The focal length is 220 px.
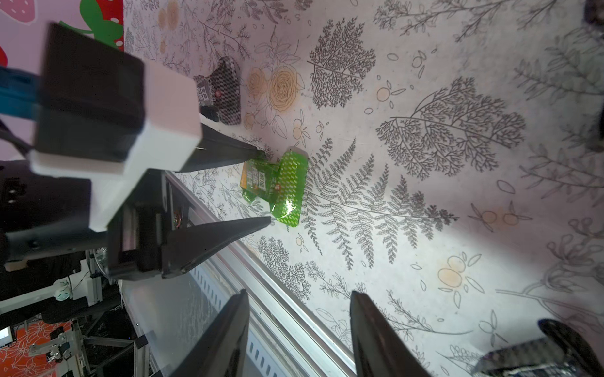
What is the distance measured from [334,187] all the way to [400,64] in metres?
0.096

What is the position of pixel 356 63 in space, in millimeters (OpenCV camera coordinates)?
(41, -89, 166)

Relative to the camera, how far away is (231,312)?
0.083 m

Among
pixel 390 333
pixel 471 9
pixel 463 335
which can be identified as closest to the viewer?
pixel 390 333

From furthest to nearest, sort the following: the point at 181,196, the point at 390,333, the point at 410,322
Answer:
the point at 181,196 → the point at 410,322 → the point at 390,333

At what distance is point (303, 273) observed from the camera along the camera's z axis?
22.5cm

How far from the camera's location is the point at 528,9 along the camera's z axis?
0.111 meters

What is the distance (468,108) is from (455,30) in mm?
43

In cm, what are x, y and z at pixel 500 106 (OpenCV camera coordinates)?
(10.8, -4.2, 12.1)

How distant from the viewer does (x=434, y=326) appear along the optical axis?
0.512ft

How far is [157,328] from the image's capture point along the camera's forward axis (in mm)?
532

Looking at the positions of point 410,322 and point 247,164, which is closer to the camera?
point 410,322

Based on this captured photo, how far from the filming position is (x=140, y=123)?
0.077 metres

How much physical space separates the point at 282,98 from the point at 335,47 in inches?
2.56

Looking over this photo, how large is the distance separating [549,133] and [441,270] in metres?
0.090

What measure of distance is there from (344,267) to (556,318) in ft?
0.398

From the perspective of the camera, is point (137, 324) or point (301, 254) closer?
point (301, 254)

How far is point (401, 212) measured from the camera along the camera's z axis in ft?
0.525

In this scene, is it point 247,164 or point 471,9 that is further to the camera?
point 247,164

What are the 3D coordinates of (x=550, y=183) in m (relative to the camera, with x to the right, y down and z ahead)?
(0.126, -0.003, 0.114)

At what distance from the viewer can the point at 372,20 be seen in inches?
6.10

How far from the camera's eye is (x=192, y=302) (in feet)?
1.282

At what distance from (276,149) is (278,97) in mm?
48
